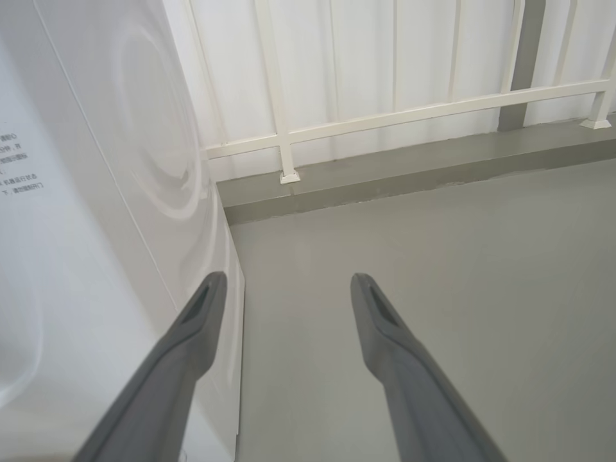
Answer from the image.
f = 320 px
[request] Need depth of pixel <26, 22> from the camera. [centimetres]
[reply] 18.3 centimetres
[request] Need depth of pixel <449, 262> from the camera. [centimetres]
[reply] 82.4 centimetres
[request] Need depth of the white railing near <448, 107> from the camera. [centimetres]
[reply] 122.3 centimetres
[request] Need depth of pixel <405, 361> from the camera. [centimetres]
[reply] 7.6 centimetres
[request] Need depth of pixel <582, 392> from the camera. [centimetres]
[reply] 50.0 centimetres
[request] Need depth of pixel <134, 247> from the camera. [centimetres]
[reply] 27.2 centimetres
